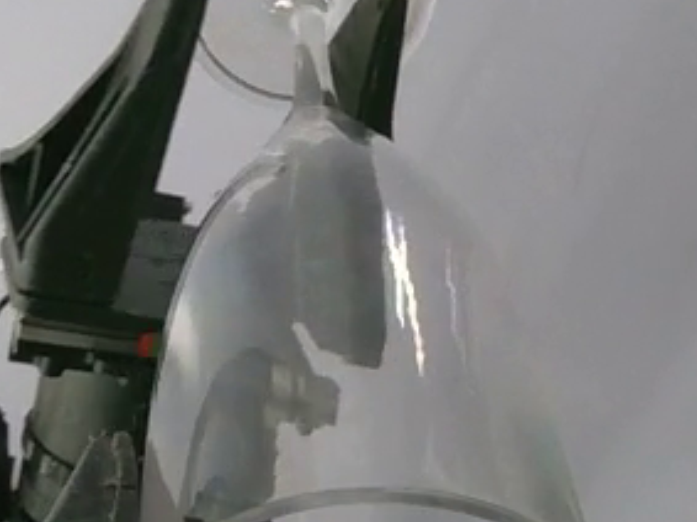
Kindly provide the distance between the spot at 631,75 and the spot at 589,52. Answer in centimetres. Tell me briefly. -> Around 2.7 centimetres.
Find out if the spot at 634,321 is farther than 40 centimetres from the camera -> Yes.
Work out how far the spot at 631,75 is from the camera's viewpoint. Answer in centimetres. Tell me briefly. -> Approximately 61.1 centimetres.
